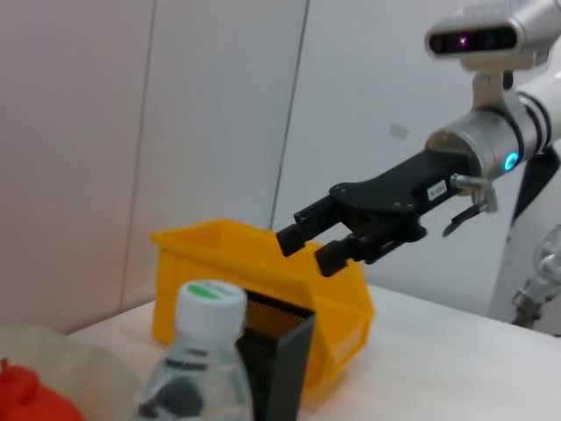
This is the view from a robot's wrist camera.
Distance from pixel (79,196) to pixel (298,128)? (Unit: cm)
That's roughly 48.8 centimeters.
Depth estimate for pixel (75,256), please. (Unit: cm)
Close to 56.2 centimeters.
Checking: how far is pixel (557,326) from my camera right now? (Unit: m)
About 2.270 meters.
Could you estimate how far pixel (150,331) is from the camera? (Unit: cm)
60.6 centimeters.
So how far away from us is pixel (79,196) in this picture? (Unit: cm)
Roughly 54.6 centimeters from the viewpoint.
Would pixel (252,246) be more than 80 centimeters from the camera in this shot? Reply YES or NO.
NO
